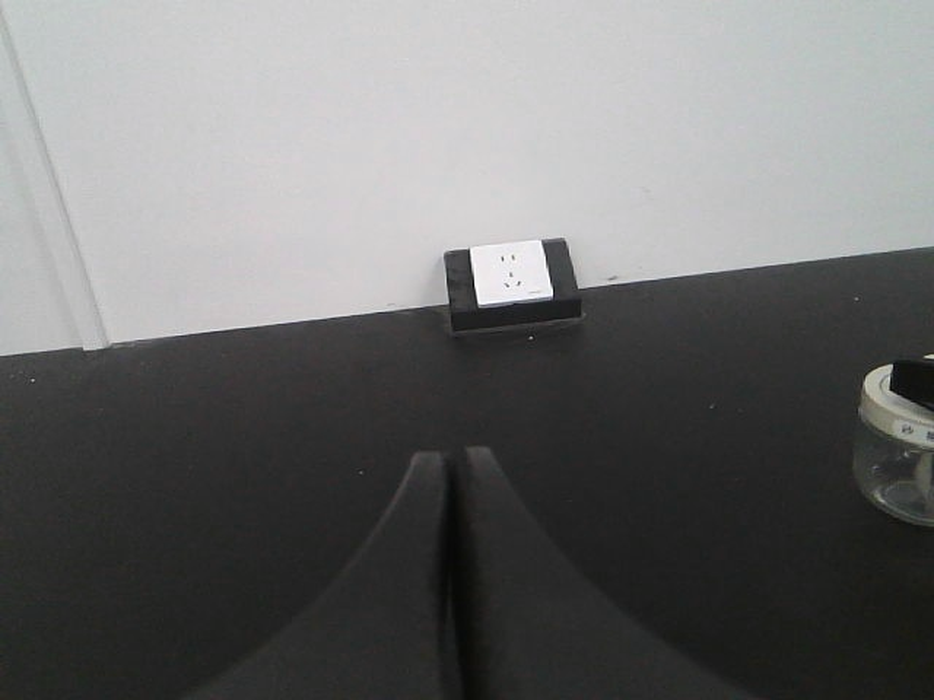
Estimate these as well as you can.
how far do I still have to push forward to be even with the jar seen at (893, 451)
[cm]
about 25.8 cm
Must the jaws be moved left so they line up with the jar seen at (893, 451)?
nope
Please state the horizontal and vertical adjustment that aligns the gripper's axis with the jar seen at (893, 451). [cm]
right by 26.3 cm; down by 15.6 cm
